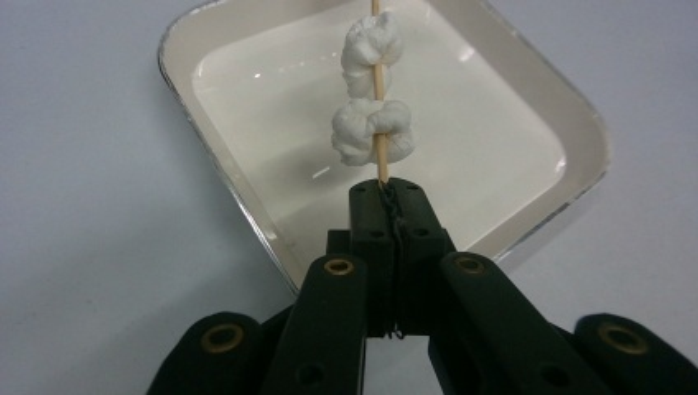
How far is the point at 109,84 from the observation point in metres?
0.15

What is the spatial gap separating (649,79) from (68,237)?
0.942 feet

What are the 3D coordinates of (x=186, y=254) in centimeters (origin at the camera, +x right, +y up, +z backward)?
(-5.8, -2.0, -12.7)

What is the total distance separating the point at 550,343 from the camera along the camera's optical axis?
0.172 feet

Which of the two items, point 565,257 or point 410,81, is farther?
point 410,81

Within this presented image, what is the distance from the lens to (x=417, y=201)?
94 millimetres

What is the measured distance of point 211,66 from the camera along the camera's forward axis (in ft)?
0.52

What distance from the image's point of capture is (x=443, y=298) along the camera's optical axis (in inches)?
2.79

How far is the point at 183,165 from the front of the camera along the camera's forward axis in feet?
0.46

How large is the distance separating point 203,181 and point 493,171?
122 millimetres

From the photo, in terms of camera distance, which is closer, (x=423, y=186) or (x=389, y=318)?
(x=389, y=318)

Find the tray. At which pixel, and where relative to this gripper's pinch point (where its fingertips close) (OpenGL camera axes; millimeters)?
(567,124), offset (91, 41, -50)

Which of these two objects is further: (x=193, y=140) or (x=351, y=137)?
(x=193, y=140)

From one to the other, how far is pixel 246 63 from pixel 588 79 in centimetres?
17.8

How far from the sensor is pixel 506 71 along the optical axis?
0.17 meters

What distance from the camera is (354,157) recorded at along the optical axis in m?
0.10

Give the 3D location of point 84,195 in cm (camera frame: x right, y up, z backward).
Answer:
(-9.8, 0.1, -13.1)

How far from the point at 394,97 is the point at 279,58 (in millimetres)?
57
